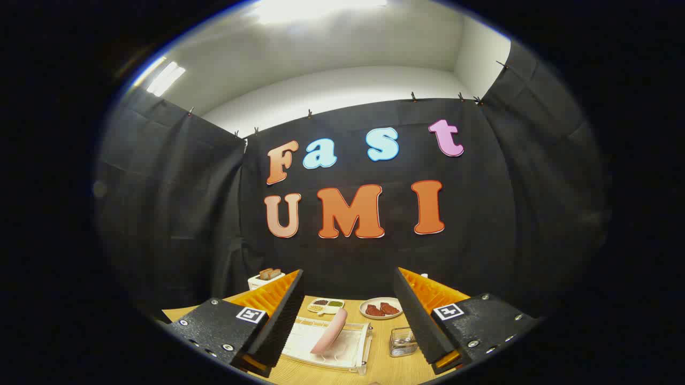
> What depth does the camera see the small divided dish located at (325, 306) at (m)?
0.627 metres
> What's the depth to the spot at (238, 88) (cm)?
128.4 centimetres
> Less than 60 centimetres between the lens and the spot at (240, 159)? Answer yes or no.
No
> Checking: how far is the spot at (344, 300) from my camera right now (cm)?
70.7 centimetres
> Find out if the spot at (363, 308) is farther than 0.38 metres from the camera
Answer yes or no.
Yes
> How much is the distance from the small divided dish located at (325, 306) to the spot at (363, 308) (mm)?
169 millimetres
